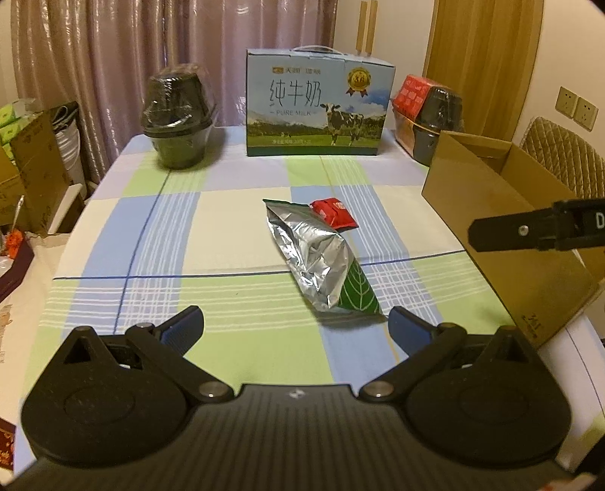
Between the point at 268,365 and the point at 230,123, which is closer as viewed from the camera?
the point at 268,365

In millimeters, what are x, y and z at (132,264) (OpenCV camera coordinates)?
(-206, 30, 311)

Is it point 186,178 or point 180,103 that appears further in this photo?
point 186,178

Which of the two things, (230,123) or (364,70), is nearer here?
(364,70)

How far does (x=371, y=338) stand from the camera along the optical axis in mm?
268

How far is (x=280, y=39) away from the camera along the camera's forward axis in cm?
112.0

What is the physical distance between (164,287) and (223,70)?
1.30 m

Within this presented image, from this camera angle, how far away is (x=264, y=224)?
0.38 meters

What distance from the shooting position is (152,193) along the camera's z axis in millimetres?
417

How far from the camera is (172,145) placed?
425 mm

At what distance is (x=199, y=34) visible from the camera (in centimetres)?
101.3

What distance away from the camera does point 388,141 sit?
643mm

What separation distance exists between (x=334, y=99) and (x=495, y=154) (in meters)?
0.33

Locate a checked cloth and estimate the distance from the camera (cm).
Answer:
[212,234], 36.2 cm

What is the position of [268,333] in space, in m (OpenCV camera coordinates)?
(-0.028, 0.091, 0.267)

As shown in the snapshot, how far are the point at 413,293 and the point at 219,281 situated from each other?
22.7 cm

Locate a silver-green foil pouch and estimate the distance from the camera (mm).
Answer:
[321,257], 285 mm

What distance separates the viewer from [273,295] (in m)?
0.30

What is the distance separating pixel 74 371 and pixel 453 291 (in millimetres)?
372

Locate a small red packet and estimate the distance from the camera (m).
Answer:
[335,213], 0.384 m

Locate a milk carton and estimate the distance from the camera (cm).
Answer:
(318, 110), 47.7 cm
